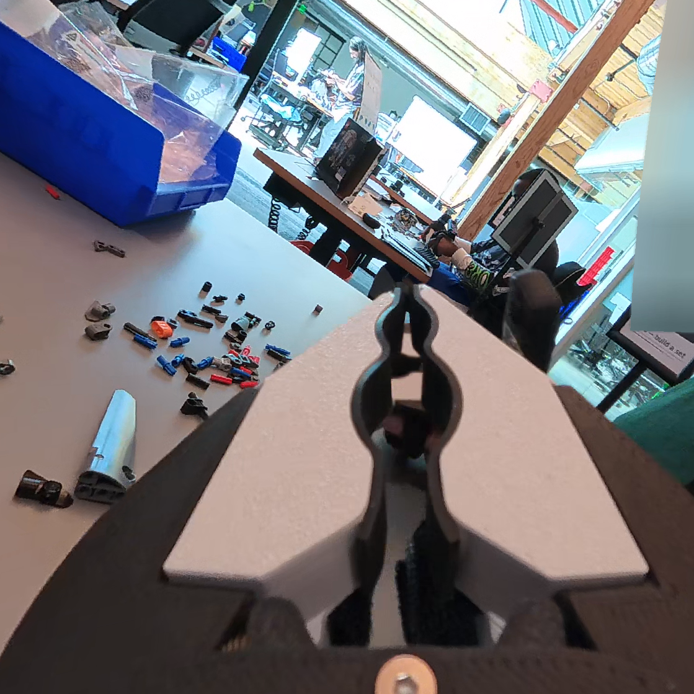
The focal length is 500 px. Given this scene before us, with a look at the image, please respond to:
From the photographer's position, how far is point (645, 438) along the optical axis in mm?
290

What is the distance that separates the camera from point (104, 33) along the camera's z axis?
2.004ft

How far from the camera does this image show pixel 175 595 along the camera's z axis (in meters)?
0.065

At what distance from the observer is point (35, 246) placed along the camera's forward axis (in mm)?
403

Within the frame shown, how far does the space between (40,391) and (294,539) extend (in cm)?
27.2

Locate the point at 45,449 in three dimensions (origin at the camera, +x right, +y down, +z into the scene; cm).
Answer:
(-14.3, 5.0, 26.4)

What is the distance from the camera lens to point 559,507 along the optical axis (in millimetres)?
68

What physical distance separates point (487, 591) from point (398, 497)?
331 mm

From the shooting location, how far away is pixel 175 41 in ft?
7.980

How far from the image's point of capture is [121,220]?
501mm

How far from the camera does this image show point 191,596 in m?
0.064

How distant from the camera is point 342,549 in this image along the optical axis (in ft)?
0.227

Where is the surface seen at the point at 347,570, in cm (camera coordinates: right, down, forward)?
(0.1, 3.2, 7.1)

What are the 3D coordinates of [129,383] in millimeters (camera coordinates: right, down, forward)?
(-132, 24, 336)
